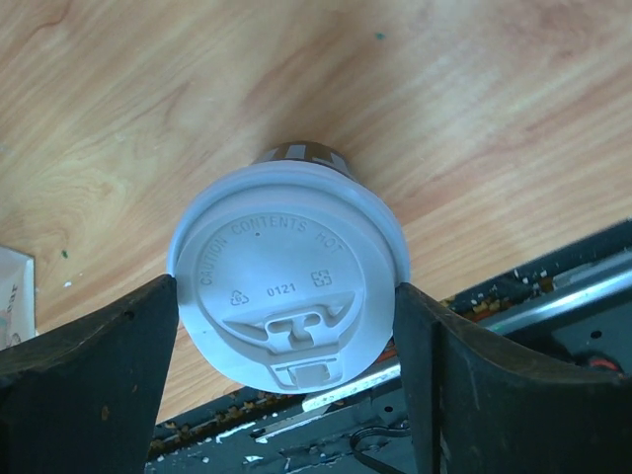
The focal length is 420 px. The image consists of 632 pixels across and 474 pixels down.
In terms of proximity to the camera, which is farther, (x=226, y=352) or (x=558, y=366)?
(x=226, y=352)

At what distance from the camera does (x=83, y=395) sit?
0.083 m

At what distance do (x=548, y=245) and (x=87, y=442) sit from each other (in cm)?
23.9

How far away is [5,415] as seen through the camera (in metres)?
0.061

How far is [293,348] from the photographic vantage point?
0.154 meters

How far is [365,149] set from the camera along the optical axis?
8.80 inches

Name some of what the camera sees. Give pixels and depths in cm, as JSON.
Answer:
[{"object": "coffee cup lid", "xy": [287, 273], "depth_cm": 14.1}]

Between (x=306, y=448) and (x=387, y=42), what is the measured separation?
0.306 meters

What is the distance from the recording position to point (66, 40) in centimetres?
20.9

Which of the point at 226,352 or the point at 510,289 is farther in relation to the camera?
the point at 510,289

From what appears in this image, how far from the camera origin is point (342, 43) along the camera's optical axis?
0.200 metres

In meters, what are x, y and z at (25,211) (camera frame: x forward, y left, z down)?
(0.260, 0.184, -0.016)

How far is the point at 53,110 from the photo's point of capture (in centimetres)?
22.7

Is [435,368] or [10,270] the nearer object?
[435,368]

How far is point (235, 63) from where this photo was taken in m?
0.208

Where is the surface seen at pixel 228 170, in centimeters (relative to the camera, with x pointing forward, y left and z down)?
(23.5, 4.9, -3.7)

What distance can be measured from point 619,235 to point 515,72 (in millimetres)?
127

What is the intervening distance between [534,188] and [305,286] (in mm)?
151
